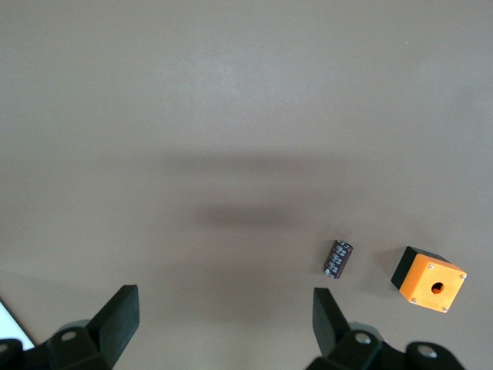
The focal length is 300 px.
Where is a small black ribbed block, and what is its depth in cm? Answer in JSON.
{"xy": [337, 257], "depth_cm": 50.9}
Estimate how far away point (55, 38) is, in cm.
44.0
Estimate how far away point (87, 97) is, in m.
0.461
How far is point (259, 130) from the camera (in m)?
0.479
